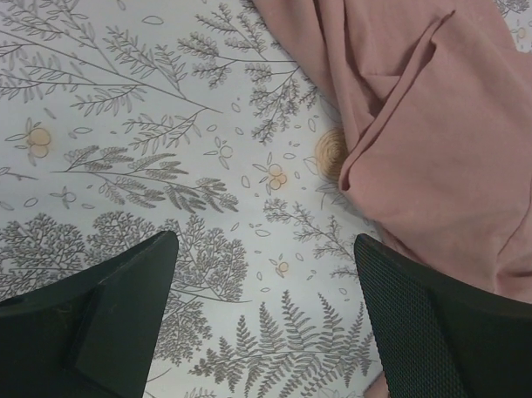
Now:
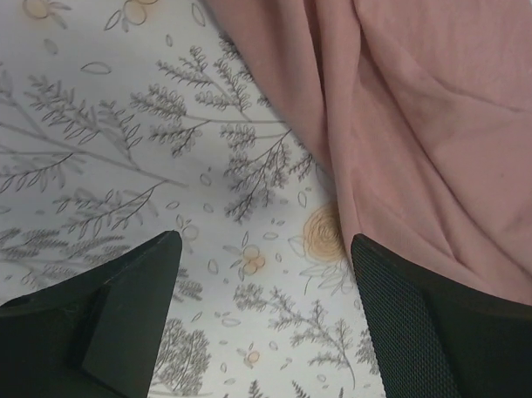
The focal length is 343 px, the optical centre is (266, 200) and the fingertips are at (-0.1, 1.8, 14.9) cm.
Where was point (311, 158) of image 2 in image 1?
[316, 90]
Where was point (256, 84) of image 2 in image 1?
[269, 31]
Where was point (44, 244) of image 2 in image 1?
[116, 159]
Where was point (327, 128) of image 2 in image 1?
[327, 59]
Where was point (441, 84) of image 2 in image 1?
[407, 20]
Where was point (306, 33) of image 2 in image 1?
out of view
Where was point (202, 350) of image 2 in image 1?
[241, 258]
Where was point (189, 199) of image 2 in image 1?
[224, 123]
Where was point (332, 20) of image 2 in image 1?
out of view
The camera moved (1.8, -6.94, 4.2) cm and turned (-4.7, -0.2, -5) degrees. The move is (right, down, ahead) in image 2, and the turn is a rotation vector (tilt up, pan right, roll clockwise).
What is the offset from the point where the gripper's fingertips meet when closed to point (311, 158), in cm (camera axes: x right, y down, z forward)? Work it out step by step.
Match in image 1: (316, 90)
Lens distortion: small
With the camera's turn undone = (316, 90) rotated by (4.7, 0.2, 5) degrees = (330, 63)
Shift in y = 63 - 158 = -95 px
Pixels from centre = 63 - 200 = -137 px
Depth = (focal length × move down - pixels from centre × move ahead) / shift = (343 × (-6.94) - (-137) × 4.2) / (-95) = (-2380.42 - (-575.4)) / (-95) = -1805.02 / (-95) = 19.0 cm
Right of the camera = (x - centre x) × depth / focal length = (311 - 266) × 19.0 / 343 = 2.5 cm
Down from the camera = (y - centre y) × depth / focal length = (158 - 200) × 19.0 / 343 = -2.3 cm
Offset = (right, down, depth) - fingertips = (2.5, -2.3, 19.0) - (-0.1, 1.8, 14.9) = (2.6, -4.1, 4.1) cm
Between the fingers? no
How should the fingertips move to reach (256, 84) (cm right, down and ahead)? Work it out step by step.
Match in image 1: (269, 31)
Lens distortion: small
With the camera's turn undone = (269, 31) rotated by (4.7, 0.2, 5) degrees = (287, -4)
Shift in y = -4 - 84 = -88 px
Pixels from centre = -4 - 200 = -204 px
Depth = (focal length × move down - pixels from centre × move ahead) / shift = (343 × (-6.94) - (-204) × 4.2) / (-88) = (-2380.42 - (-856.8)) / (-88) = -1523.62 / (-88) = 17.3 cm
Right of the camera = (x - centre x) × depth / focal length = (256 - 266) × 17.3 / 343 = -0.5 cm
Down from the camera = (y - centre y) × depth / focal length = (84 - 200) × 17.3 / 343 = -5.9 cm
Offset = (right, down, depth) - fingertips = (-0.5, -5.9, 17.3) - (-0.1, 1.8, 14.9) = (-0.4, -7.7, 2.4) cm
Between the fingers? no
